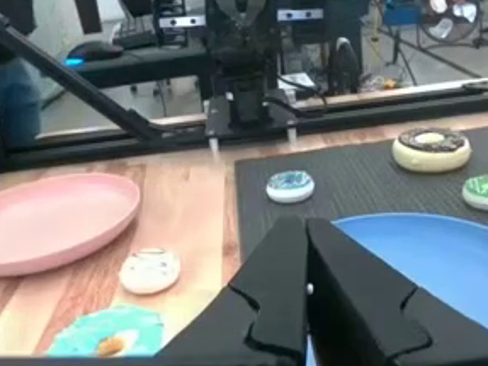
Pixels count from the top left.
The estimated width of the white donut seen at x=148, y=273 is 0.049 metres.
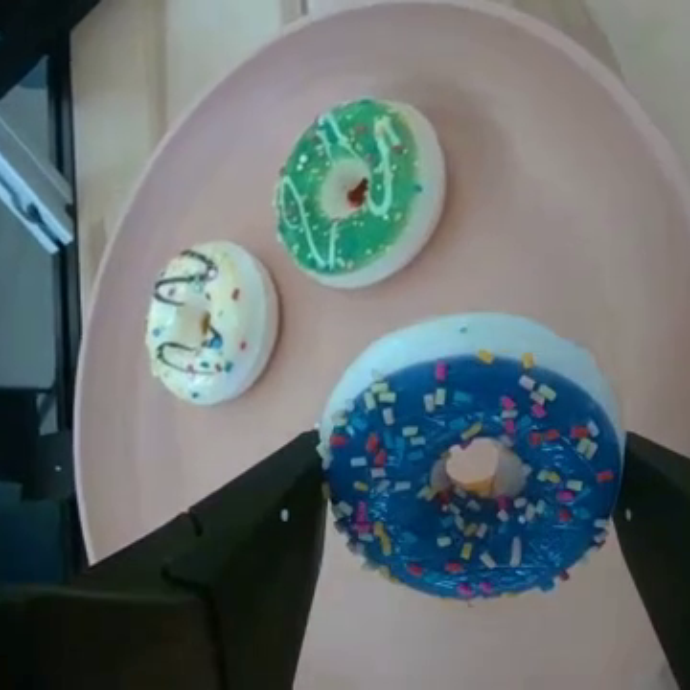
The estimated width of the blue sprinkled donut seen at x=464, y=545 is 0.043 metres.
